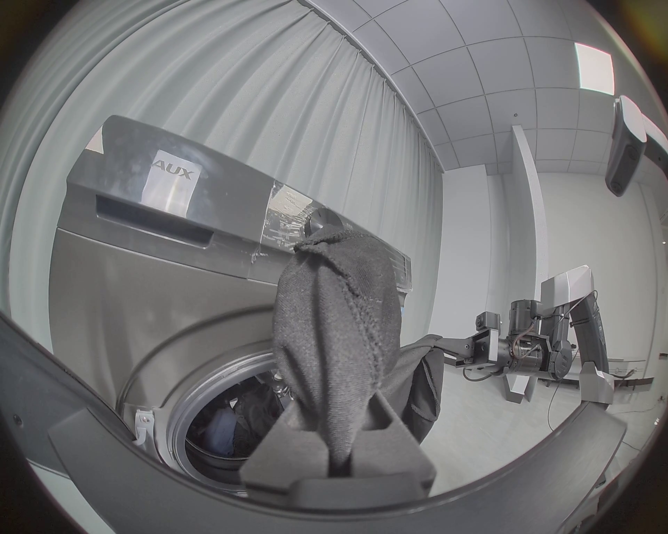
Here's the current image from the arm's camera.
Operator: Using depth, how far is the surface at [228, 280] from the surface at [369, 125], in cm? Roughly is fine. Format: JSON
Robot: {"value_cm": 155}
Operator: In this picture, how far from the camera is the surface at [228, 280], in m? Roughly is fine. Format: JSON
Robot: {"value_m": 0.17}
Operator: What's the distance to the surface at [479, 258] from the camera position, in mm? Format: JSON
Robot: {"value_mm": 2014}
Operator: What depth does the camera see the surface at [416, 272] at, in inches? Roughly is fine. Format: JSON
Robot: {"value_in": 70}
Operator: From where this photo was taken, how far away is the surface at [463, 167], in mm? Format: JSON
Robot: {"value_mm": 2353}
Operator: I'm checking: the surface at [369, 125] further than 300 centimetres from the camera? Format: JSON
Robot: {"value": false}
